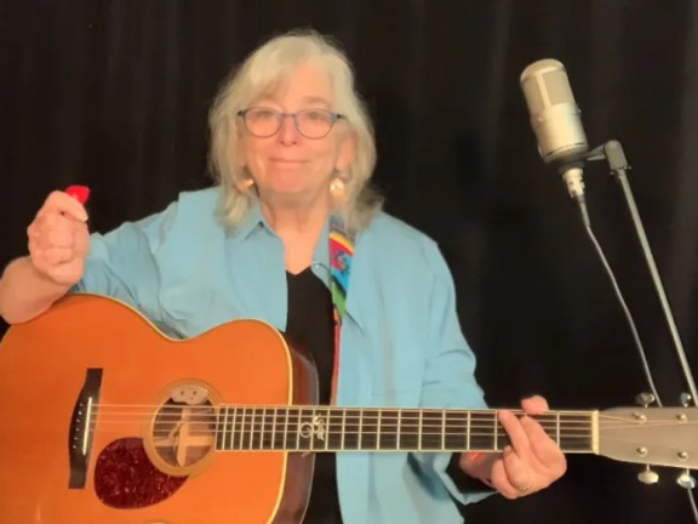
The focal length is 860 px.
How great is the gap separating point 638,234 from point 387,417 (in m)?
0.44

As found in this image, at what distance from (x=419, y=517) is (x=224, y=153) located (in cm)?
74

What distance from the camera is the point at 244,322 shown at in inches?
52.5

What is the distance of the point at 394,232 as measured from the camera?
5.19 feet

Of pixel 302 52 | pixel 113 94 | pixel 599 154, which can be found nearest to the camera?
pixel 599 154

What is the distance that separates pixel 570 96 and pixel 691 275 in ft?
1.69

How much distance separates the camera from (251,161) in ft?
4.95

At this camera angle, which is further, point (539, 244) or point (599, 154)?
point (539, 244)

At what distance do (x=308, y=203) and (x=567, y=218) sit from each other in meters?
0.50

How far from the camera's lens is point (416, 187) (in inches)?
67.0

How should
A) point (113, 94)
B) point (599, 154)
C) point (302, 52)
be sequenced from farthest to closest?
point (113, 94)
point (302, 52)
point (599, 154)

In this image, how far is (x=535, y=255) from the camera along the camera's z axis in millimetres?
1648

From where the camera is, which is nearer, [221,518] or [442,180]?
[221,518]

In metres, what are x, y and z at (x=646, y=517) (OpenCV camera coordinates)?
(0.55, 0.47, 1.57)

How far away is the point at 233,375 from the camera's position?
1306 mm

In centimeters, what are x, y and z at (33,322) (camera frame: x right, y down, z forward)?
(-52, 10, 142)

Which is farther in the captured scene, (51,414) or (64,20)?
(64,20)

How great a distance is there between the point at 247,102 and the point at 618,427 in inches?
32.4

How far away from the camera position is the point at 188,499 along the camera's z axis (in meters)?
1.25

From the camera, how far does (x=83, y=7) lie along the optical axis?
1.83 m

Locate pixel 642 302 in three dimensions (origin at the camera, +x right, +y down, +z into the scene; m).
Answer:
(0.54, 0.08, 1.59)

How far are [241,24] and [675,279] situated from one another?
99cm

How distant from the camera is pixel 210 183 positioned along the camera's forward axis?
71.4 inches
